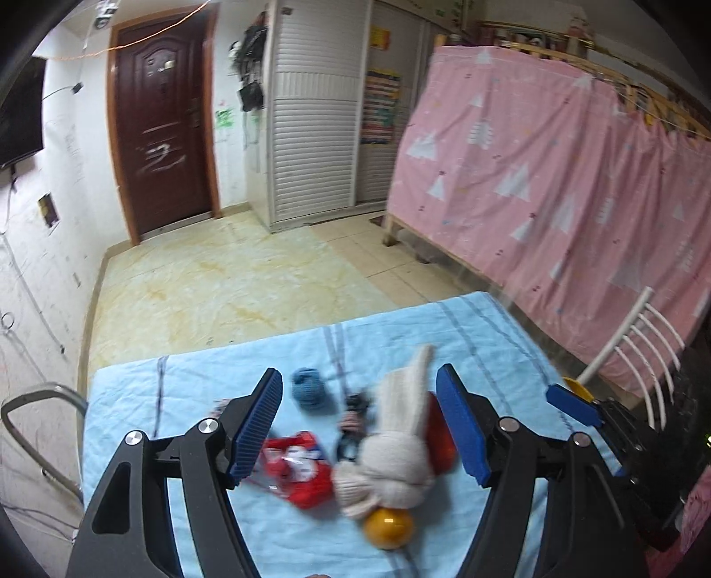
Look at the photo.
Depth check: which is nearer the camera, the red wrapper near (298, 467) or the blue-clothed table near (467, 338)?
the red wrapper
Depth check: which is nearer the camera, the surface at (208, 190) or the surface at (216, 363)?
the surface at (216, 363)
Depth check: which is nearer the camera, the surface at (397, 502) or the surface at (248, 120)?
the surface at (397, 502)
Depth check: which is nearer the camera, the surface at (501, 389) or the surface at (426, 153)?
the surface at (501, 389)
Say how far the red wrapper near (298, 467) is from the blue-clothed table near (467, 338). Use centimeters.
25.1cm
is the surface at (281, 455) closer than 33cm to the camera
Answer yes or no.
yes
In three-dimensional space, how far apart are the surface at (216, 363) and the surface at (281, 455), in centimeters?
13.7cm
What's the spatial distance between the surface at (501, 389) and the surface at (397, 502), in centimeters?
19.2cm
